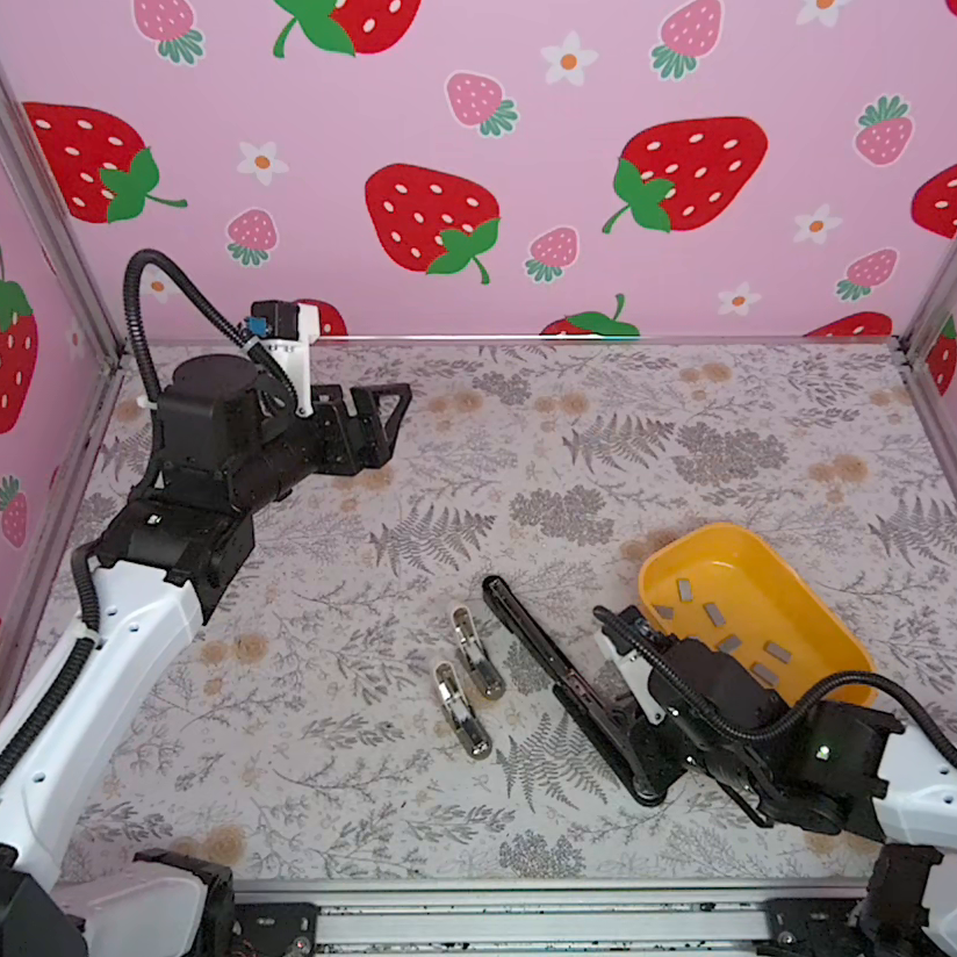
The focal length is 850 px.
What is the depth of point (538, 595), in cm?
98.4
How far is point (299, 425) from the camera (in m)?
0.67
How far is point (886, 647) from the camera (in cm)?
93.8
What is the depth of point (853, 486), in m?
1.08
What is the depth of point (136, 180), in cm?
106.2
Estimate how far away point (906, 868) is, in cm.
67.0
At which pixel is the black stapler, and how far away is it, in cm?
(574, 692), 88.2 cm
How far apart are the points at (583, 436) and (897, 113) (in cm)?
54.0
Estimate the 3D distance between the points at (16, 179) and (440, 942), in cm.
95.3
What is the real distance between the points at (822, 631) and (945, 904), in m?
0.30
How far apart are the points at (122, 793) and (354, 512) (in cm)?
39.1
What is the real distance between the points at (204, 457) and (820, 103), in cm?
84.2
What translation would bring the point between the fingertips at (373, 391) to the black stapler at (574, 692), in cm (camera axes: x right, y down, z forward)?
19.6, 30.9, 11.3
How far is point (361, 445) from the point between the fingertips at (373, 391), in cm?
9.2
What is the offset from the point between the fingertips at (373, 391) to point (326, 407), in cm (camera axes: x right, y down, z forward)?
-2.4, 1.6, -10.8
